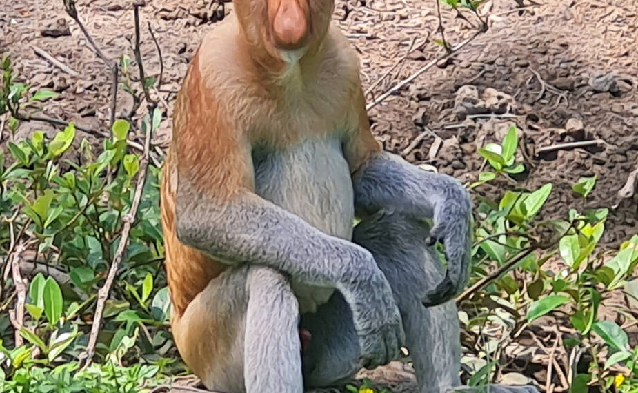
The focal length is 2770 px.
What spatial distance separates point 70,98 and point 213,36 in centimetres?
435

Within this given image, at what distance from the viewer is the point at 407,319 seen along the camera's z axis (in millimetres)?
7822

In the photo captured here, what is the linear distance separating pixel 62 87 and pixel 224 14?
1663 mm

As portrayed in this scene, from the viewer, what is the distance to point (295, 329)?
282 inches

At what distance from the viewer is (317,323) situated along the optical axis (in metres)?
7.93

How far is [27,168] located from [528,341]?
1822 millimetres

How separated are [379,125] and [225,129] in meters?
4.52

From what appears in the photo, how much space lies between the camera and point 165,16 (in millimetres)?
13070

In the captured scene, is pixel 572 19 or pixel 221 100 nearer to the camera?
pixel 221 100

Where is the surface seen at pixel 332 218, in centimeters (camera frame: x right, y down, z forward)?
(4, 6, 757)

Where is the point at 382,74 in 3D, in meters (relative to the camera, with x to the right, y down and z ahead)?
(0.28, -0.55, 12.38)

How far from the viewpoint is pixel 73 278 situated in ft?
28.4

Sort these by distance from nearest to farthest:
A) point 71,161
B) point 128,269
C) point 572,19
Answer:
1. point 128,269
2. point 71,161
3. point 572,19

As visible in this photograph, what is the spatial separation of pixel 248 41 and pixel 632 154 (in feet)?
14.2

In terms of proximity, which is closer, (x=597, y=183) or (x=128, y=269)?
(x=128, y=269)

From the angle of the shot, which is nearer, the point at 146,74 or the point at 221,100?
the point at 221,100

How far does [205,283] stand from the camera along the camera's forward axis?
25.1ft

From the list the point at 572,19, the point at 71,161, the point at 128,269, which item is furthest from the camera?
the point at 572,19

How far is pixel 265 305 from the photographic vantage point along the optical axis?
23.4 ft

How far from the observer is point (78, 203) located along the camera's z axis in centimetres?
901

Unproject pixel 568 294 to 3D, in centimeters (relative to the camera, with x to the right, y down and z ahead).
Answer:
(78, 31, 868)

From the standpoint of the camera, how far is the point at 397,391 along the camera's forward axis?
829cm

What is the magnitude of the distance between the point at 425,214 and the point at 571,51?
4.77m
